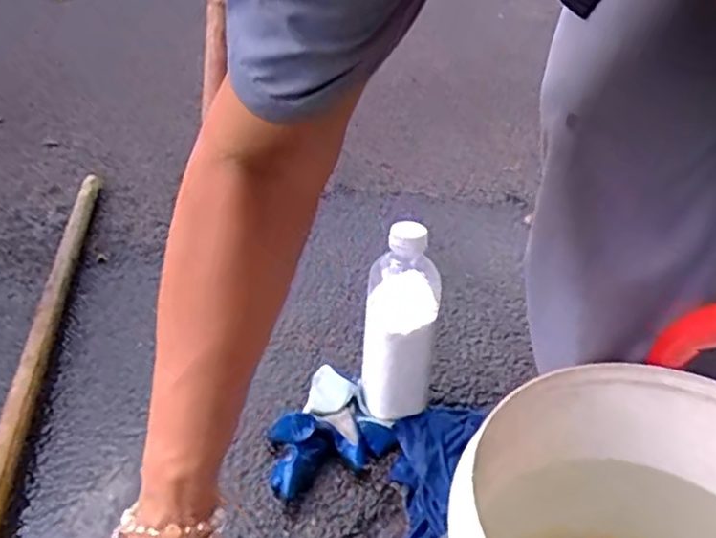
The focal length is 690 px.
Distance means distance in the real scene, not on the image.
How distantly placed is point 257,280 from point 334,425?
1.348ft

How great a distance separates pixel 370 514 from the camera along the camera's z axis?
0.71m

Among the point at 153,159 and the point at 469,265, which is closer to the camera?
the point at 469,265

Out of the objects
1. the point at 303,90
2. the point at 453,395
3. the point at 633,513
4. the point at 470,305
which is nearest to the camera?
the point at 303,90

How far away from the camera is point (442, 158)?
1.40 meters

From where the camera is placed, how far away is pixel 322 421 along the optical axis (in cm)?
76.7

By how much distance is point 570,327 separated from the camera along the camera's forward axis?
0.54m

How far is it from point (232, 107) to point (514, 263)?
747mm

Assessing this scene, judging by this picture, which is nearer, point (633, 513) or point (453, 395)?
point (633, 513)

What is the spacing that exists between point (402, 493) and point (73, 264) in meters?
0.61

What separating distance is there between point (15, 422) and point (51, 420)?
61 millimetres

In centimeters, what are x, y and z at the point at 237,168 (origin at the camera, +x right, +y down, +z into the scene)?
(-6.8, -5.7, 38.5)

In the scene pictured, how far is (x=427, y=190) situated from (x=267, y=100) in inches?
38.07

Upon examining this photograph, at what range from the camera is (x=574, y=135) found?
47.2 cm

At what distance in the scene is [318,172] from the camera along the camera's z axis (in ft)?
1.36

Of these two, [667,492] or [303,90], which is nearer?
[303,90]

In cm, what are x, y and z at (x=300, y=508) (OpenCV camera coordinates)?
(-5.9, 24.7, 70.8)

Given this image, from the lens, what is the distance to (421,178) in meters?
1.32

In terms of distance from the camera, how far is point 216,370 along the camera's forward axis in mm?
394

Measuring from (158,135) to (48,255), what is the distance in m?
0.41

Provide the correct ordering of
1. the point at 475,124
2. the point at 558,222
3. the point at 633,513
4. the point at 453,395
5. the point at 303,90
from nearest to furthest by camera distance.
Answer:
1. the point at 303,90
2. the point at 558,222
3. the point at 633,513
4. the point at 453,395
5. the point at 475,124

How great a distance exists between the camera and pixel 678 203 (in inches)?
19.60

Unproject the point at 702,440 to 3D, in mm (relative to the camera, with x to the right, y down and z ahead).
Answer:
(264, 132, 535)
